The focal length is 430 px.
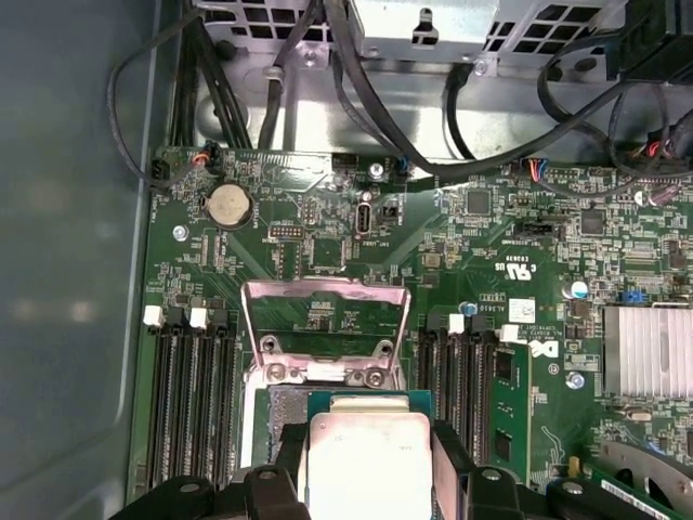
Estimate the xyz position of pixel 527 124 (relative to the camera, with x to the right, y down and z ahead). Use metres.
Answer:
(0.100, -0.077, 0.233)

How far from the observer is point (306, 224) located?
21.2 centimetres

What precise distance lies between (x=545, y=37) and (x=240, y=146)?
0.17 meters

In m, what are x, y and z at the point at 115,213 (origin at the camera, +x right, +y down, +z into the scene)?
(-0.099, -0.022, 0.184)

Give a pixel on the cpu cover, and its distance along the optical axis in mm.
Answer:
(326,288), 203 mm

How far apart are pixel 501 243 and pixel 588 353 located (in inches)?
2.68

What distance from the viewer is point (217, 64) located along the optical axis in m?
0.22

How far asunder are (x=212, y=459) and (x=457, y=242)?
0.510 feet

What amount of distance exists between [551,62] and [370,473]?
20.8 centimetres

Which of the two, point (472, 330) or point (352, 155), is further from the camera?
point (352, 155)

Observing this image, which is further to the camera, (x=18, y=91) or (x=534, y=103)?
(x=534, y=103)

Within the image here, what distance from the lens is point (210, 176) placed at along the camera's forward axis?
213mm

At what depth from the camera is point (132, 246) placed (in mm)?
200

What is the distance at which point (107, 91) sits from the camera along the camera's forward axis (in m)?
0.17

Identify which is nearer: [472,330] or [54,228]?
[54,228]

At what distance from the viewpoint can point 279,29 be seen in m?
0.22

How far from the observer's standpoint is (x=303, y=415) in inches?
7.84

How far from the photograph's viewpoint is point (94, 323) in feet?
0.56

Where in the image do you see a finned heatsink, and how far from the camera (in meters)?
(650,351), 0.198 meters
